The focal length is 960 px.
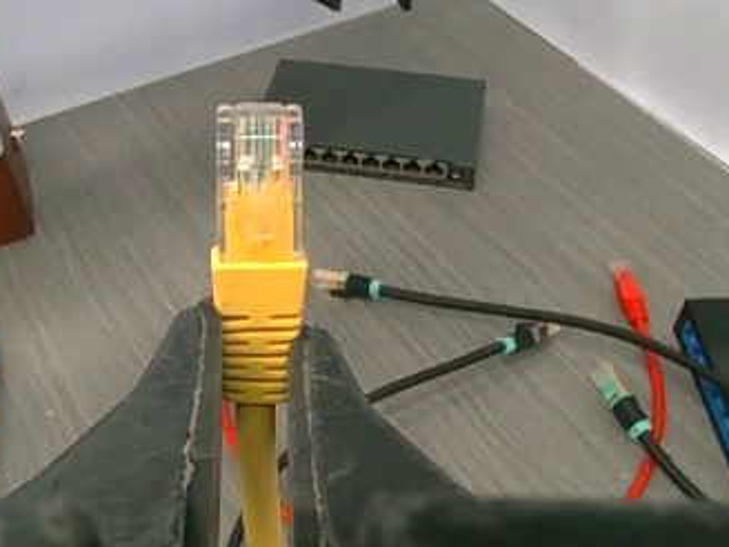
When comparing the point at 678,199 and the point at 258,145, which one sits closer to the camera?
the point at 258,145

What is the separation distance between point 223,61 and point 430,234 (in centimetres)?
25.8

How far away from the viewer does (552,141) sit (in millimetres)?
717

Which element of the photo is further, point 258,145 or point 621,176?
point 621,176

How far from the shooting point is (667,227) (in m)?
0.653

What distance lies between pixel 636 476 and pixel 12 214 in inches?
16.07

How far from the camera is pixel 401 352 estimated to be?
0.568 m

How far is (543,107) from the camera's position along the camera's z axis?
0.748m

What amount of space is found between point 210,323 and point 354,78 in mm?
608

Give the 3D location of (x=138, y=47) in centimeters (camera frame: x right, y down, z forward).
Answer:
(-19.4, -19.4, 80.4)

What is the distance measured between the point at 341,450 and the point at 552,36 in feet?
2.555

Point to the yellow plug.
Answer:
(258, 221)

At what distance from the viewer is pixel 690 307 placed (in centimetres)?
56.7

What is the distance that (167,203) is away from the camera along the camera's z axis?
2.145 ft

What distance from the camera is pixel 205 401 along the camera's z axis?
0.351ft

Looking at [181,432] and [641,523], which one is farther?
[181,432]

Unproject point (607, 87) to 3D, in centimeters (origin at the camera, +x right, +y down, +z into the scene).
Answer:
(19.0, -14.7, 76.9)

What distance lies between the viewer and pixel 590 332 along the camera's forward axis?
58.6 centimetres
